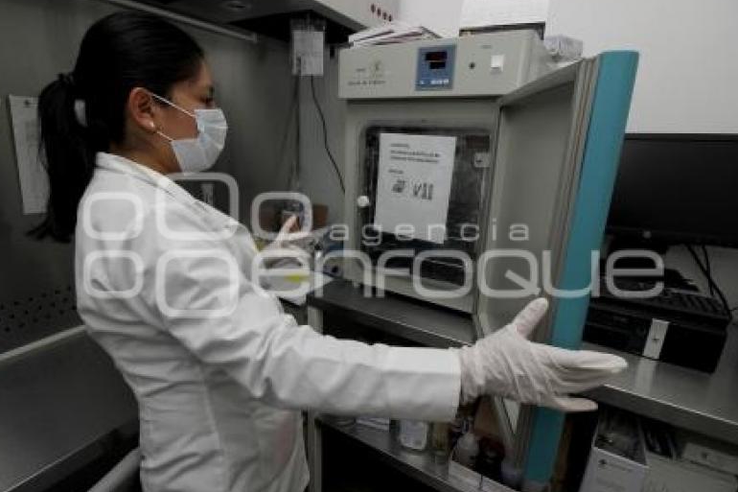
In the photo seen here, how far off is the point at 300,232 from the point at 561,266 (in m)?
1.04

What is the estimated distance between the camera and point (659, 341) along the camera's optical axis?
34.5 inches

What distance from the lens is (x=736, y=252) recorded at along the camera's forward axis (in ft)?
3.69

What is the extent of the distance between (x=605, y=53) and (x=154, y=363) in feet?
2.54

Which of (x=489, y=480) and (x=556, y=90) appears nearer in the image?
(x=556, y=90)

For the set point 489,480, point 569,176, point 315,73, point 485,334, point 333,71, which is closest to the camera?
point 569,176

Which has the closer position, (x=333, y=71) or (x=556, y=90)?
(x=556, y=90)

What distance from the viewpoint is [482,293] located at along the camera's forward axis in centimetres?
95

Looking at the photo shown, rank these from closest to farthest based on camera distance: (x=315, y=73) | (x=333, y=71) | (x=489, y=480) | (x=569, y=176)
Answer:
(x=569, y=176), (x=489, y=480), (x=315, y=73), (x=333, y=71)

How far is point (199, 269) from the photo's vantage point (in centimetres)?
57

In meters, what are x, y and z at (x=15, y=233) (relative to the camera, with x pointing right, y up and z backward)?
(-0.90, 0.03, -0.99)

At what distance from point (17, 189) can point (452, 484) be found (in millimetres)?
1383

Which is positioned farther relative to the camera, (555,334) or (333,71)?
(333,71)

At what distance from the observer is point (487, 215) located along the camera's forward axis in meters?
0.92

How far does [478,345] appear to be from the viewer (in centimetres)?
67

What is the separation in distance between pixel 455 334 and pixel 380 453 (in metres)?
0.52

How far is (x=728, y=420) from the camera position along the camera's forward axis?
28.7 inches

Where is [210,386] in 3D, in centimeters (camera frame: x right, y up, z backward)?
(-28, -25, -71)

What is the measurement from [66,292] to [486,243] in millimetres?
1164

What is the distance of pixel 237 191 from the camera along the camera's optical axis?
1.65 meters

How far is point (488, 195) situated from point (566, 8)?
77cm

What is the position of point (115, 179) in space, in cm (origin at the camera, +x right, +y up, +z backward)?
(-41, 11, -64)

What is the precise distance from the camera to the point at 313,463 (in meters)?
1.34
